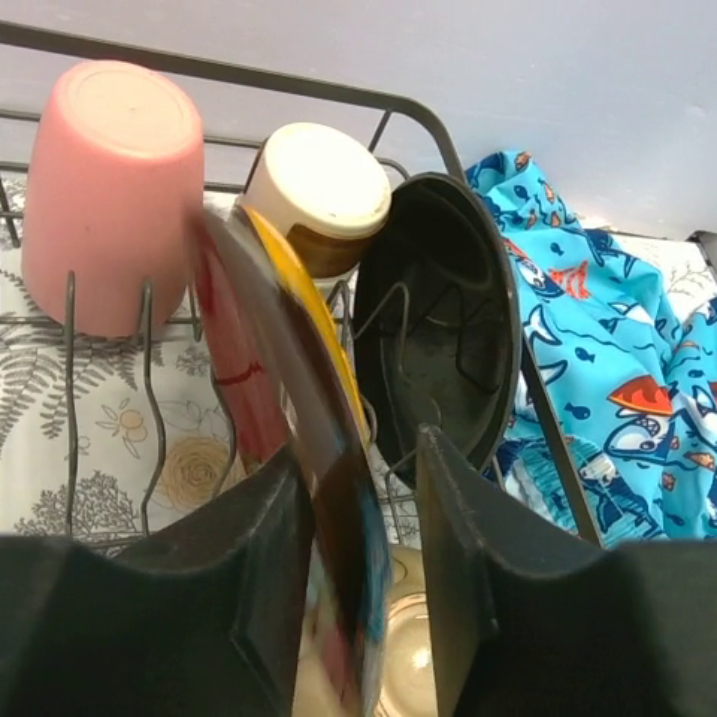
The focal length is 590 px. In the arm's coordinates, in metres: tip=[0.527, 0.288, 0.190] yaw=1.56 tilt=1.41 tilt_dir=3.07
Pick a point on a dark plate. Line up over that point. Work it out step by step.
Dark plate: pixel (450, 377)
Where the gripper would land: (247, 566)
Gap right in the picture ≈ 0.064 m
Gap up in the picture ≈ 0.068 m
Picture right, in the arm's axes = (cos(yaw), sin(yaw)) = (cos(1.56), sin(1.56)) = (0.011, 1.000)
Picture up, in the arm's axes = (-sin(yaw), cos(yaw)) = (-1.000, 0.011)
Move = gap right × picture right + gap up × picture up = 0.064 × (0.011, 1.000) + 0.068 × (-1.000, 0.011) = (-0.067, 0.065) m
Target = tip + move = (0.527, 0.288) + (-0.067, 0.065) = (0.460, 0.353) m
Length of the move = √((-0.067)² + 0.065²) = 0.093 m
Lined up before the move (within 0.02 m)? 0.093 ≥ 0.02, so no
